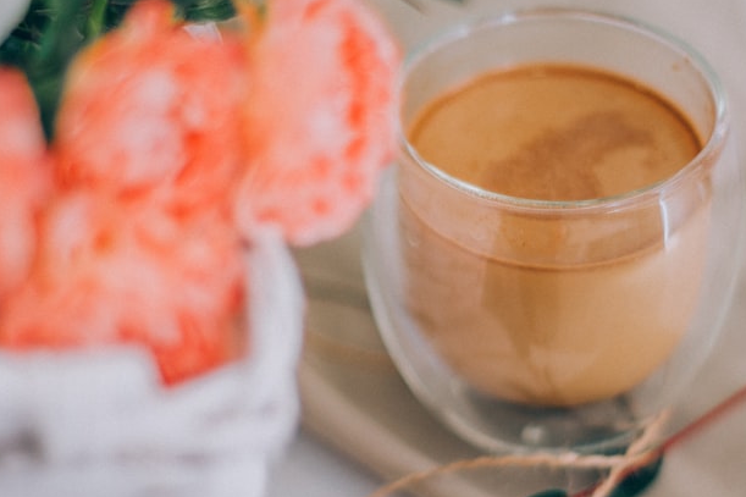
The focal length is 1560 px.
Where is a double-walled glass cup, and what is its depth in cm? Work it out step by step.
Position in the image: (554, 263)
Edges: (507, 449), (613, 17)
Size in the image = sqrt((613 - 507)**2 + (449 - 17)**2) = 445 px
True size ~ 10.9 cm
Distance from the camera = focal length * true size / size in the image = 1560 * 10.9 / 445 = 38.2 cm
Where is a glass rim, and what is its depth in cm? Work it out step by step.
Position in the image: (593, 18)
Edges: (401, 84), (728, 119)
Size in the image = sqrt((728 - 401)**2 + (119 - 84)**2) = 329 px
True size ~ 8.1 cm
Distance from the camera = focal length * true size / size in the image = 1560 * 8.1 / 329 = 38.4 cm
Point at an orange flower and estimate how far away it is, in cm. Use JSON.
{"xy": [316, 109], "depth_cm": 27.8}
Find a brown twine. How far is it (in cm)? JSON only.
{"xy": [465, 465], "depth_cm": 38.6}
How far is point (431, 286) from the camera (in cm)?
38.0
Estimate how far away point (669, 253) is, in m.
0.37
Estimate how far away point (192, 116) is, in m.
0.27
